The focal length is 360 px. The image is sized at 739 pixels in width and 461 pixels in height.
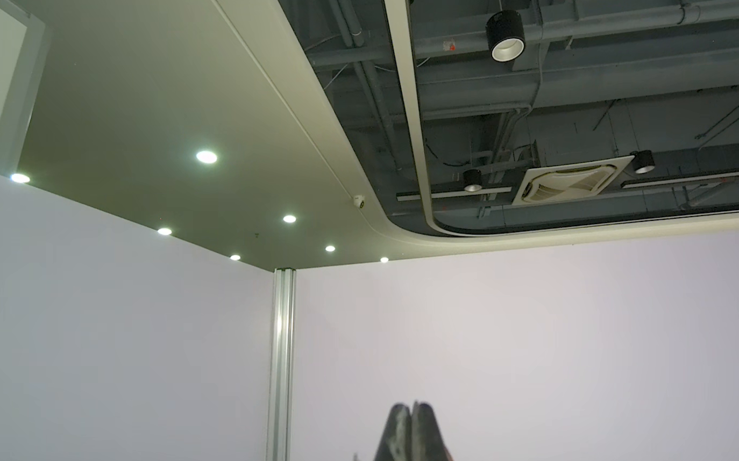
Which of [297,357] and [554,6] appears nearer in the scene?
[297,357]

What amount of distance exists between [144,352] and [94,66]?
6.666 feet

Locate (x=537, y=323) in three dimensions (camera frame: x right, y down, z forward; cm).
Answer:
(32.2, 16.6, 66.3)

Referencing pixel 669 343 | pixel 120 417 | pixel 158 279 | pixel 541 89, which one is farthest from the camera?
pixel 541 89

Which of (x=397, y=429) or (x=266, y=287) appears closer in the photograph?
(x=397, y=429)

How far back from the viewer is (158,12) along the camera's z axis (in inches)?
64.82

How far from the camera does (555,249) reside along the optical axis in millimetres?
685

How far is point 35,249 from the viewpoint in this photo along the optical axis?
366mm

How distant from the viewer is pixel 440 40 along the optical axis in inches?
72.09

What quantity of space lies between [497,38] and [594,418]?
155.2 cm

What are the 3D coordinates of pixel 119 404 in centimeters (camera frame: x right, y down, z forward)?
(-25.5, 16.9, 42.2)

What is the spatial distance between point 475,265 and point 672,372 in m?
0.39

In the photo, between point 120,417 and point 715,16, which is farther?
point 715,16

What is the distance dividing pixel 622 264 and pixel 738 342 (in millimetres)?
231

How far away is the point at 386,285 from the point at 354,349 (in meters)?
0.13

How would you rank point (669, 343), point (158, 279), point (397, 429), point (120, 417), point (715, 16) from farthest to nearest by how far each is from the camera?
point (715, 16) > point (669, 343) > point (158, 279) > point (120, 417) > point (397, 429)

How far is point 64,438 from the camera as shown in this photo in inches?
14.41

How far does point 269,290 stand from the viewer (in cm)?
75.2

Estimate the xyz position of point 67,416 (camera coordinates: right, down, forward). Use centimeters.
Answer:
(-26.7, 15.6, 37.0)

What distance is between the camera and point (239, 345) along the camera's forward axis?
64.2 cm

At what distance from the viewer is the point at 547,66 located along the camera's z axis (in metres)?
2.42

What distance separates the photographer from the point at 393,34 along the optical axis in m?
1.55

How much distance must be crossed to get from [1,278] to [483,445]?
668 mm
